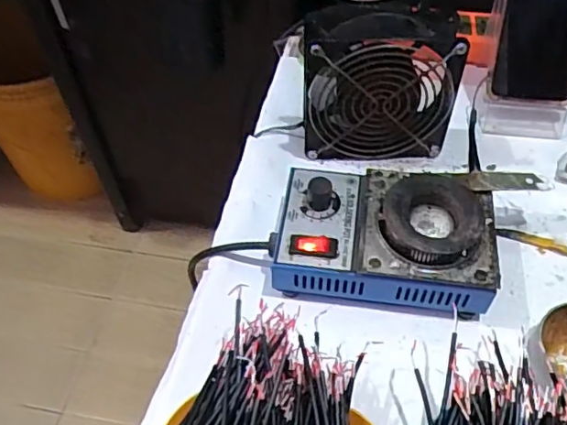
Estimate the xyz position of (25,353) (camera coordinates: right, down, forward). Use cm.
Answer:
(-41.0, 22.4, 92.9)

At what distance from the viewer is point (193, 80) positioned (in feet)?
2.46

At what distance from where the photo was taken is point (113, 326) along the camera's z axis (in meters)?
0.98

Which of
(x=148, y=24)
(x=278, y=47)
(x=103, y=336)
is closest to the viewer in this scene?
(x=278, y=47)

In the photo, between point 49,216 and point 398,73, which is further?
point 49,216

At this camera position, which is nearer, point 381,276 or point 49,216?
point 381,276

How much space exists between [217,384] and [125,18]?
0.58 meters

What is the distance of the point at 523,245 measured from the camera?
43.2 cm

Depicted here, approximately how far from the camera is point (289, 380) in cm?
31.8

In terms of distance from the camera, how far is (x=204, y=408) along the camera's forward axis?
12.27 inches

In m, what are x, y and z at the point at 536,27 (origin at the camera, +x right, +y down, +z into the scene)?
(0.219, -0.160, 0.481)

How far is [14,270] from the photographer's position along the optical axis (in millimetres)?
1038

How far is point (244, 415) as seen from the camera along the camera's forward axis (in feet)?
0.97

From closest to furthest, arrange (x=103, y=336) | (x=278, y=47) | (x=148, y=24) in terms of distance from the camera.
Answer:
(x=278, y=47) < (x=148, y=24) < (x=103, y=336)

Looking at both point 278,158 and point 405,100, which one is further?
point 278,158

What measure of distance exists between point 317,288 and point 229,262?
7.5 centimetres

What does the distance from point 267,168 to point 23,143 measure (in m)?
0.74

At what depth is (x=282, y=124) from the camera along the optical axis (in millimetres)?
513

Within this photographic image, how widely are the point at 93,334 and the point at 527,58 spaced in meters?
0.79

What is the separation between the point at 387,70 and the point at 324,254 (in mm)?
150

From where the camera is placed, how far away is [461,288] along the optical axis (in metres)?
0.37

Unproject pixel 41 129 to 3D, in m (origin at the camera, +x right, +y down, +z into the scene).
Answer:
(-0.425, -0.146, 1.028)
